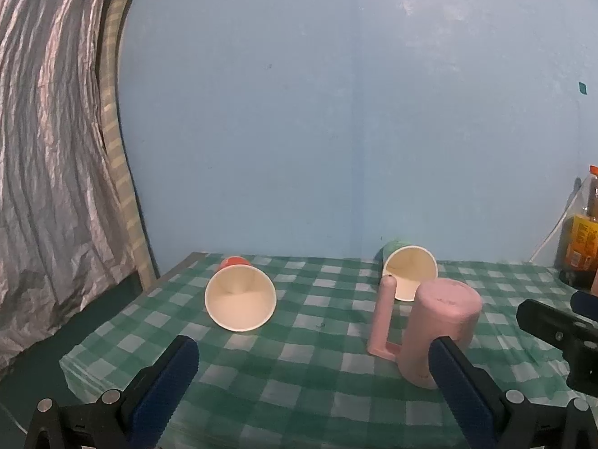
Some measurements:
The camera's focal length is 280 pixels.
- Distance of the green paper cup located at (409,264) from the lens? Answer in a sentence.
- In camera coordinates, the green paper cup located at (409,264) has a depth of 41.8 cm.
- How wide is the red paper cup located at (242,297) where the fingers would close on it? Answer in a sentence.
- Edge to edge, the red paper cup located at (242,297) spans 9.1 cm.
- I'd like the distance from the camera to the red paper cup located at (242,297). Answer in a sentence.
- The scene depth at the red paper cup located at (242,297) is 35.7 cm.
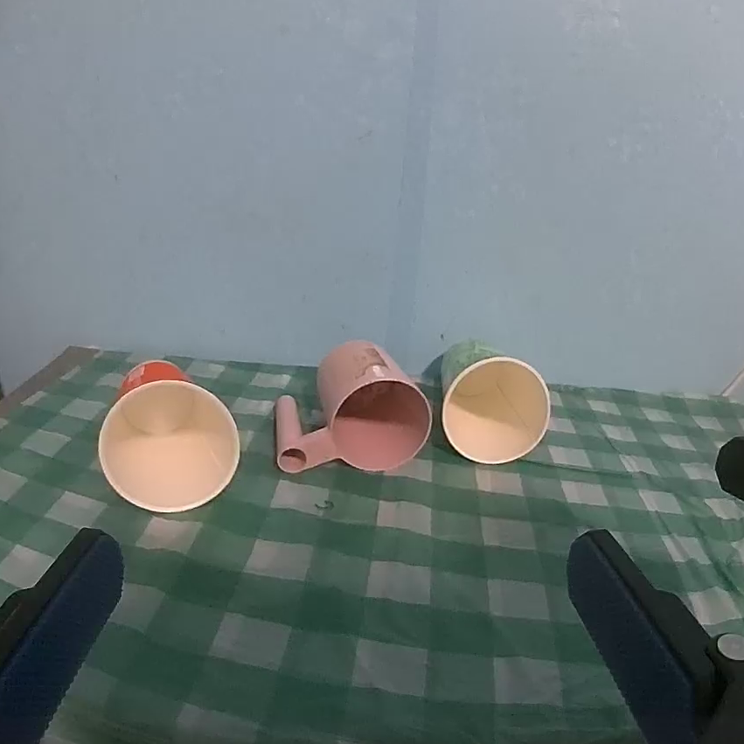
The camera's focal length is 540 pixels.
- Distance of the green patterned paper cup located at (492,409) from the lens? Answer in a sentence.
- In camera coordinates, the green patterned paper cup located at (492,409) has a depth of 44.3 cm.
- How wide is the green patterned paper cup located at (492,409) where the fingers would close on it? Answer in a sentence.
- Edge to edge, the green patterned paper cup located at (492,409) spans 8.7 cm.
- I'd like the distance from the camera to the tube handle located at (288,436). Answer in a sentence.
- The scene depth at the tube handle located at (288,436) is 39.1 cm.
